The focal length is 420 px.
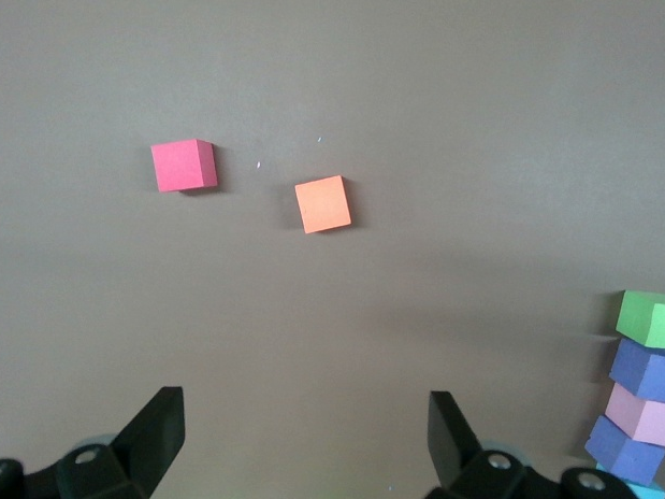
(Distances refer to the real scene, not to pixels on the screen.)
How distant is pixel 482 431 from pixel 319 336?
28.9 centimetres

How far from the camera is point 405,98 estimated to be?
0.557 meters

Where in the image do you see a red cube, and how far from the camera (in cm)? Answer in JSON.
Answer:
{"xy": [185, 165], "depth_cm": 51.9}

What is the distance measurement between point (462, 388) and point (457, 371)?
29 millimetres

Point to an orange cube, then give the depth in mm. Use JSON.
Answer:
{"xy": [323, 203], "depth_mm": 521}

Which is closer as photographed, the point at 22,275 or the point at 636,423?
the point at 636,423

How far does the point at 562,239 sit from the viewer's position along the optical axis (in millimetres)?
580

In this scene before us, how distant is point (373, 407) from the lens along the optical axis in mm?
624

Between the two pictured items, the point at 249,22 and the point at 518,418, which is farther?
the point at 518,418

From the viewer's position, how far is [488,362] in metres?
0.609

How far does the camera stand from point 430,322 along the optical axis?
0.602 metres

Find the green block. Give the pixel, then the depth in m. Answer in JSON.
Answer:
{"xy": [647, 317], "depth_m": 0.538}

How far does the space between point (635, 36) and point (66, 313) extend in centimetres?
87.6

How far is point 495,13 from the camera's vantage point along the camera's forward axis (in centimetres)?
53.8

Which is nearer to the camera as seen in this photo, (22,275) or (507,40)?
(507,40)

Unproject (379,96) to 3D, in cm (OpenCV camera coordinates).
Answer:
(6.3, -20.5, 55.8)

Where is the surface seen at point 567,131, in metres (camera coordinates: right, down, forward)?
(0.317, -0.158, 0.558)

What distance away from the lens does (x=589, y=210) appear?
0.573 m

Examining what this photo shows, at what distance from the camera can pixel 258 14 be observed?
547mm

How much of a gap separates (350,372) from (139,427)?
0.521 metres
